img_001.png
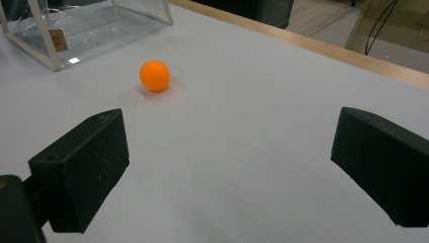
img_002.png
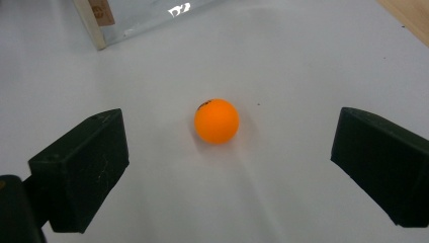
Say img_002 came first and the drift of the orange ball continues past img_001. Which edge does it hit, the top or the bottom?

The top

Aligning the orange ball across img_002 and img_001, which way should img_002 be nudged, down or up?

Up

